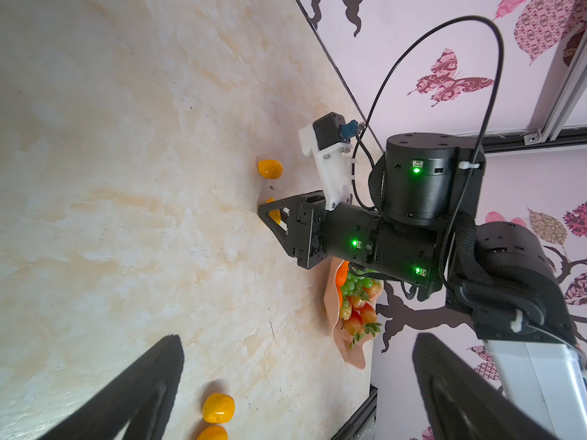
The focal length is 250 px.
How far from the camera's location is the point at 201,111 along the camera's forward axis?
0.812 feet

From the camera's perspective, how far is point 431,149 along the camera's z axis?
0.17 m

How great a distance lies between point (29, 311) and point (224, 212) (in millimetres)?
162

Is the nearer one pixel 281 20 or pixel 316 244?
pixel 316 244

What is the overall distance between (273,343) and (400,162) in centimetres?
28.8

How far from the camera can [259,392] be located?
335 millimetres

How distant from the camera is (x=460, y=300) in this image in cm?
18.3

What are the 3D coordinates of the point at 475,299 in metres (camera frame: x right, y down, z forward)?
(0.131, 0.053, 0.179)

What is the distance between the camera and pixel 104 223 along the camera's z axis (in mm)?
184

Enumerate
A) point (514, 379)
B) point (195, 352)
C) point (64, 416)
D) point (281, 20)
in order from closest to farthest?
1. point (64, 416)
2. point (514, 379)
3. point (195, 352)
4. point (281, 20)

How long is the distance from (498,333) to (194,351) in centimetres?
26.3

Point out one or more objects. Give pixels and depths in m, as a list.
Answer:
- fruit bowl [354, 360]: 0.471 m

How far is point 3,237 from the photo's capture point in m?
0.14

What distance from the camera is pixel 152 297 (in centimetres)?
21.5

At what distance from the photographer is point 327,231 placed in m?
0.26

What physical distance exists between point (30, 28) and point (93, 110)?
0.161 feet

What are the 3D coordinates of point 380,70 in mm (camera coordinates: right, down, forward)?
(205, -328, 565)

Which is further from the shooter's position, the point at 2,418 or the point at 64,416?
the point at 64,416
